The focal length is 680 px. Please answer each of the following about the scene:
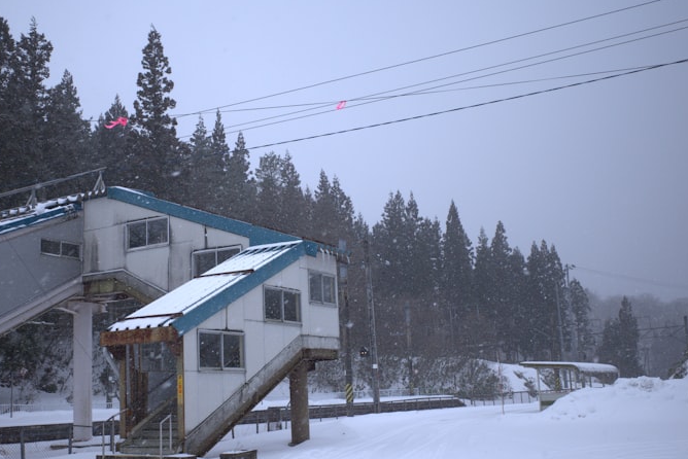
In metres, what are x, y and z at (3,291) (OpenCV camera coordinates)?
(-13.23, 2.41, 25.35)

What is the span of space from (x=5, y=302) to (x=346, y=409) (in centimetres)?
2144

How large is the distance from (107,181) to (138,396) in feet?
119

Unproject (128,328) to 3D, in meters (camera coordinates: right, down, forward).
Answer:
(-6.11, 2.81, 18.73)

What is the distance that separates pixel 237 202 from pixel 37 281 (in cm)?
4129

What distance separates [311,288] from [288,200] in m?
49.2

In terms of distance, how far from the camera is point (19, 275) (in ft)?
85.1

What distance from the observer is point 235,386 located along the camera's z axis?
2023 cm

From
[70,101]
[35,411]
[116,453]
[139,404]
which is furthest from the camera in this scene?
[70,101]

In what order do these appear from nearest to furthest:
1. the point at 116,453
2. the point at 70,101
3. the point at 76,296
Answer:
the point at 116,453
the point at 76,296
the point at 70,101

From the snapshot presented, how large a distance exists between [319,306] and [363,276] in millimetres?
46184

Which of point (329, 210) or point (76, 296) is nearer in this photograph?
point (76, 296)

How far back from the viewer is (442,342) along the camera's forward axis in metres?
71.7

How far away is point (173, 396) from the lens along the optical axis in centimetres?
2216

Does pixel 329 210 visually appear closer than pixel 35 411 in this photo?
No

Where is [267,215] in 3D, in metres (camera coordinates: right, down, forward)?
(-7.81, -1.41, 68.54)

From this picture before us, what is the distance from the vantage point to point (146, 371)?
22471 mm

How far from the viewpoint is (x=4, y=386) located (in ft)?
162

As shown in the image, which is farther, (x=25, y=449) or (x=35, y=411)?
(x=35, y=411)

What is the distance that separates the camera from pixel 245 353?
20.9m

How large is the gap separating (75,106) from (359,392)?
40.5 m

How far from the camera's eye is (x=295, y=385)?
25.2m

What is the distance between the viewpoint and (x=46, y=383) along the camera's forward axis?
5149cm
